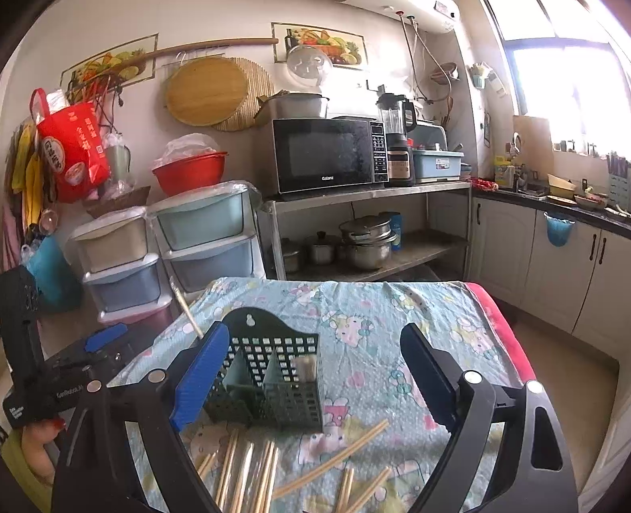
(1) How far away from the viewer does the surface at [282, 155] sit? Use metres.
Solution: 0.755 meters
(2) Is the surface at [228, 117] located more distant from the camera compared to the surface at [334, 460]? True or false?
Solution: True
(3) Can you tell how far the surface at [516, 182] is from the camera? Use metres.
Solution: 0.994 meters
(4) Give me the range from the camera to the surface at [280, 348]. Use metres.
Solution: 0.310 meters
